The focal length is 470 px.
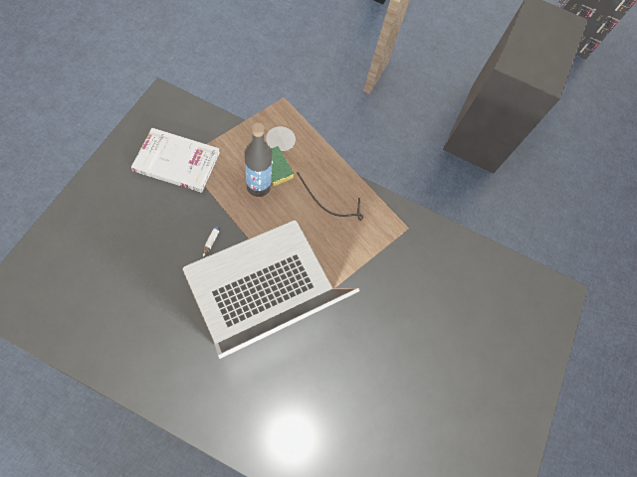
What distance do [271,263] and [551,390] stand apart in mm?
855

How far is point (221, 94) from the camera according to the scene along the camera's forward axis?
2.602 m

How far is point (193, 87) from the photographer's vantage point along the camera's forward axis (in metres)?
2.599

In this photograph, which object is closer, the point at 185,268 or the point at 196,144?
the point at 185,268

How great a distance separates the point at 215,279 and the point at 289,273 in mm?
207

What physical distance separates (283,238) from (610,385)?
1.814 meters

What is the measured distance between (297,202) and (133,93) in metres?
1.585

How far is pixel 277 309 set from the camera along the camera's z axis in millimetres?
1303

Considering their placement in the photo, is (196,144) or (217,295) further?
(196,144)

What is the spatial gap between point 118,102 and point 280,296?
1.768 m

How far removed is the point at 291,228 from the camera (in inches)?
55.19

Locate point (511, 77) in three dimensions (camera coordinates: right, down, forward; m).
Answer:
(0.824, -0.692, 2.041)

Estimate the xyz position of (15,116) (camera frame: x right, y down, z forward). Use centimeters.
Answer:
(-156.1, -62.7, 240.7)

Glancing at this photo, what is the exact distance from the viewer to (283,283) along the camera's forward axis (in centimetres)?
133.4

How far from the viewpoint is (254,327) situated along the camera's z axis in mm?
1233

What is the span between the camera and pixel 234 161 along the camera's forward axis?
1481 mm

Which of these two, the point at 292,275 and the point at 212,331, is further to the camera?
the point at 292,275

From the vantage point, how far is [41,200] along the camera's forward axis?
2251 millimetres

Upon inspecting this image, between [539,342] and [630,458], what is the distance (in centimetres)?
123.6

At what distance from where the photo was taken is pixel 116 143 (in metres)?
1.461

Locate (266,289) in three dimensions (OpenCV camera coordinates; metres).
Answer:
(-0.147, 0.144, 1.320)
